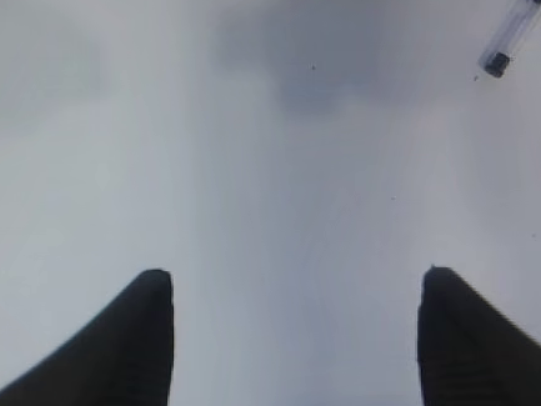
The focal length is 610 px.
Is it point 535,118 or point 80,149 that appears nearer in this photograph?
point 80,149

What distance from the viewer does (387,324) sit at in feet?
0.95

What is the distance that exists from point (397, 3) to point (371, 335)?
151 millimetres

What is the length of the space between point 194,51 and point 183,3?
2.0cm

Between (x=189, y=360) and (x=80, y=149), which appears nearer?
(x=80, y=149)

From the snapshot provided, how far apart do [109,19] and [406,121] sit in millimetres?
135

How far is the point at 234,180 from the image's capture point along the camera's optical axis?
266 mm

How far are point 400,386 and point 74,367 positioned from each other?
0.774 ft

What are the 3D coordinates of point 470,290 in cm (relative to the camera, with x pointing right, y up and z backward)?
(3.4, -1.5, -10.7)

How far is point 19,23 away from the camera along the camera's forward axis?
0.24 meters

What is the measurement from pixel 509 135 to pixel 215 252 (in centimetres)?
14.6

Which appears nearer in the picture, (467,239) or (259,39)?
(259,39)

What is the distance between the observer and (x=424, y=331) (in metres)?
0.12

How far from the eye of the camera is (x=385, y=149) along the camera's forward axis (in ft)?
0.90

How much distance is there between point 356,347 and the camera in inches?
11.36

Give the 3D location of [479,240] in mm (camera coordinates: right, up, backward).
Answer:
(98, -17, -290)

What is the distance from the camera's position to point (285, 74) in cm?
26.1

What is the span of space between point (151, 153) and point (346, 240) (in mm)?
95

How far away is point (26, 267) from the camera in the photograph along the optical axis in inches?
10.15

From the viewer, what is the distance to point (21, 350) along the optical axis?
263 millimetres

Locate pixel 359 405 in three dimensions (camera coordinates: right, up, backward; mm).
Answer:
(41, -93, -293)
